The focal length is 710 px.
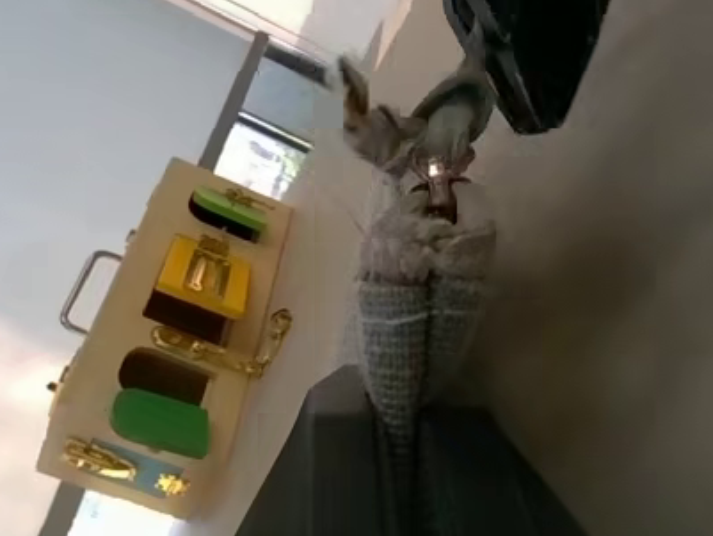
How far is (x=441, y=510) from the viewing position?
0.213 feet

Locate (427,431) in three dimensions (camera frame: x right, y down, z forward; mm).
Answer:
(7, 17, 72)

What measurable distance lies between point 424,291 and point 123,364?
1.629ft

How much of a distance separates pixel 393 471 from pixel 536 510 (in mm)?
16

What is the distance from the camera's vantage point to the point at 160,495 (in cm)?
55.6

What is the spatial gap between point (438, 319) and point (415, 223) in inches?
0.45

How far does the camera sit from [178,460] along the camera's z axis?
0.514m

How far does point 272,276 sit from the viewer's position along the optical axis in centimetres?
65.0

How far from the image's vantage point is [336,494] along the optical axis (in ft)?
0.212

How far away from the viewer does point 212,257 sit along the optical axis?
61.4 cm

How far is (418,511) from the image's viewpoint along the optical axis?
0.070 m

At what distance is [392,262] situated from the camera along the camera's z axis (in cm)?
7.5

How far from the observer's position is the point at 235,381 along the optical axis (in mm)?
553

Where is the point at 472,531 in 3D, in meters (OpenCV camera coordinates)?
(0.011, 0.024, 0.063)

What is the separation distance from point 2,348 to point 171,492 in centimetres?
44.3

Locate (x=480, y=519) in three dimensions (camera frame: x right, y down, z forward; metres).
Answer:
(0.012, 0.023, 0.064)

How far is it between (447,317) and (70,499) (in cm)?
81.5
